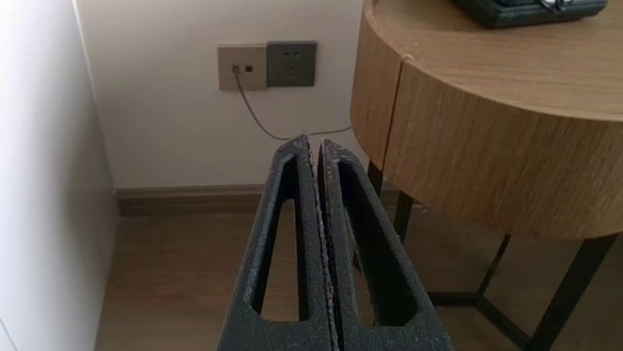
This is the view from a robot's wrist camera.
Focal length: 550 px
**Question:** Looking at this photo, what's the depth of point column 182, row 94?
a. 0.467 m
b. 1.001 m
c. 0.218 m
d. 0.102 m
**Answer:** b. 1.001 m

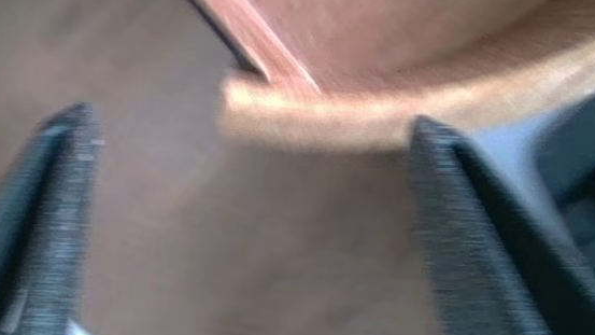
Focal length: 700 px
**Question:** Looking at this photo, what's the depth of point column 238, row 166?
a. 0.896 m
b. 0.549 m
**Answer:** a. 0.896 m

